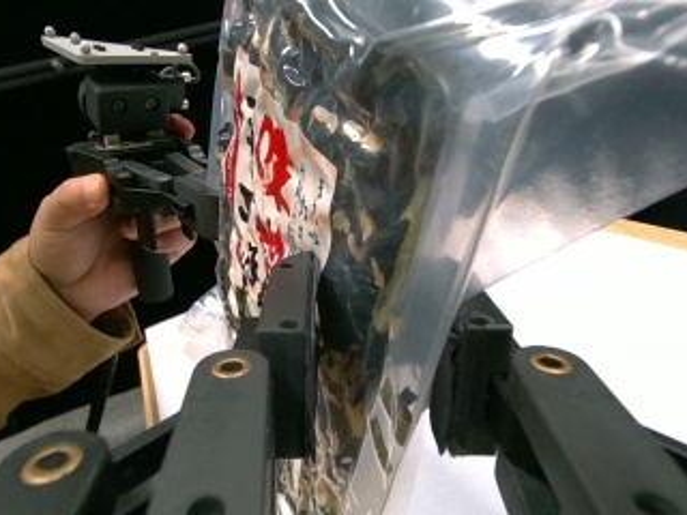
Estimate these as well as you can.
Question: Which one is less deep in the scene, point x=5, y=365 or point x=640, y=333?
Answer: point x=5, y=365

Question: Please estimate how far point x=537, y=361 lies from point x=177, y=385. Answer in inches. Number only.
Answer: 16.2

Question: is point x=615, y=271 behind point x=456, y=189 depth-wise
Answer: Yep

